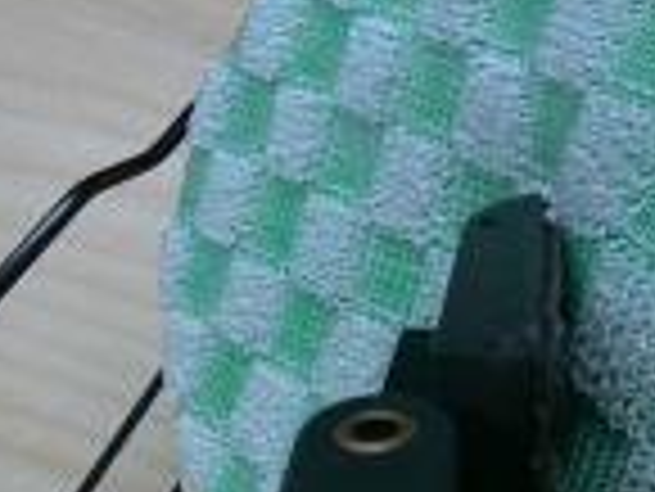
[request] Quick one: depth of the spot at pixel (191, 282)?
A: 6.1 cm B: 20.3 cm C: 9.1 cm D: 13.6 cm
[reply] D
[request] Work out how far the spot at pixel (354, 200) is from the camera's viewpoint.
A: 11.6 cm B: 17.5 cm C: 7.7 cm D: 5.1 cm
[reply] A
[request] Identify whichever of the spot at pixel (214, 354) and the spot at pixel (42, 449) lies farther from the camera.
A: the spot at pixel (42, 449) B: the spot at pixel (214, 354)
[reply] A
[request] The spot at pixel (444, 273) and the spot at pixel (38, 101): which of them is farther from the lens?
A: the spot at pixel (444, 273) B: the spot at pixel (38, 101)
[reply] B
